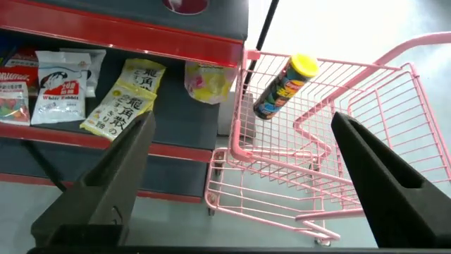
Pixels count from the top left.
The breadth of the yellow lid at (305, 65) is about 6.4 cm.
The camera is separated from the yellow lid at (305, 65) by 48.1 cm.
